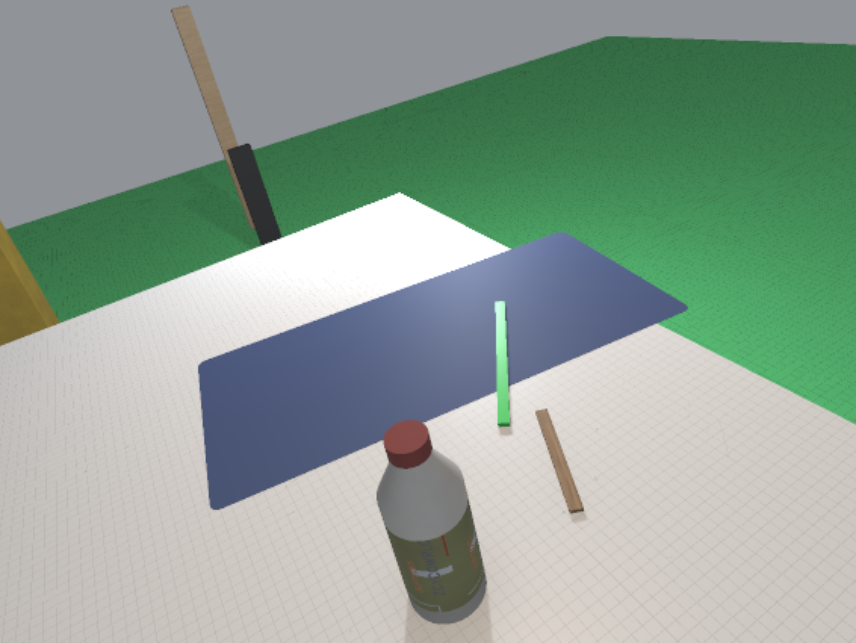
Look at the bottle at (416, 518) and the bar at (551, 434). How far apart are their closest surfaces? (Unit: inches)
3.3
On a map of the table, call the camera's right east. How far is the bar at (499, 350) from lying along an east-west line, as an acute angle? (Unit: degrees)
85
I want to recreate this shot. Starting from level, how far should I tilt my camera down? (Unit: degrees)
33
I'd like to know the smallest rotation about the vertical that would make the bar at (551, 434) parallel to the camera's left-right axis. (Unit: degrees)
86
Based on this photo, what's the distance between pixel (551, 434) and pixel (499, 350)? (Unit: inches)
5.8
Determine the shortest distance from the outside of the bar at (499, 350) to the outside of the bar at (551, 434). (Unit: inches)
1.0
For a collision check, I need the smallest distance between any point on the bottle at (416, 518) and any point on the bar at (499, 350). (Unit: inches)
5.5
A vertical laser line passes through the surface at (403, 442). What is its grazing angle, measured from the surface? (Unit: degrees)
90
